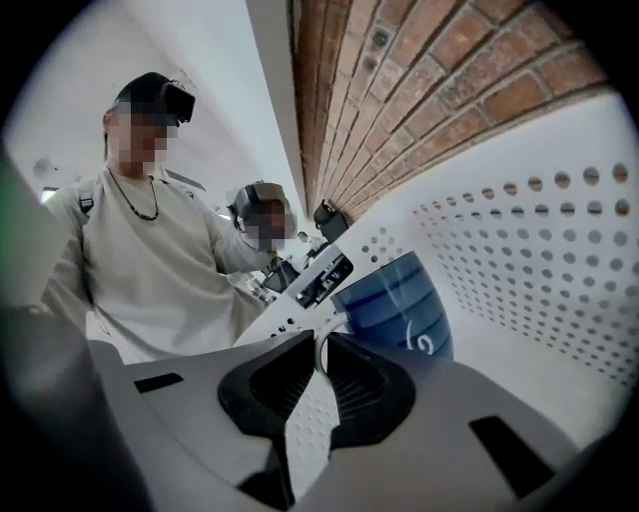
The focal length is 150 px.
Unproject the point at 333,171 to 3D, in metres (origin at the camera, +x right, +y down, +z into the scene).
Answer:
(0.066, -0.497, 0.824)

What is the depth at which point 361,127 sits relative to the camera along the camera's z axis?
1.296 ft

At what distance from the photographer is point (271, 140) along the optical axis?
2.400 feet

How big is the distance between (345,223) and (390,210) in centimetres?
111.1

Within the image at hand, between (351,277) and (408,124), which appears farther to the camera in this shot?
(408,124)

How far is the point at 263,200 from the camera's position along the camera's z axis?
198 millimetres

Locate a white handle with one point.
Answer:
[322, 353]

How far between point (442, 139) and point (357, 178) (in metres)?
0.474

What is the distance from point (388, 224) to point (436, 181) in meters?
0.075

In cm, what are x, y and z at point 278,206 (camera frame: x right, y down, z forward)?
(-7.1, -7.8, 22.8)

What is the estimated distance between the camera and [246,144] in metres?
1.602

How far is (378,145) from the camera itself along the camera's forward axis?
0.408 m

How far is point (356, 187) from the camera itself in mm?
762

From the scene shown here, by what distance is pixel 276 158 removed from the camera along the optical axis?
3.277 feet

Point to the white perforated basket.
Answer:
(539, 261)

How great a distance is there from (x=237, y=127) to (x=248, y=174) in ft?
7.091

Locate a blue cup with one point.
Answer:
[399,310]

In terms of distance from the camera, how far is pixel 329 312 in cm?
16.5

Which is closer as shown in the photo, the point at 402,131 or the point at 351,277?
the point at 351,277

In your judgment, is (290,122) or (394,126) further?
(290,122)
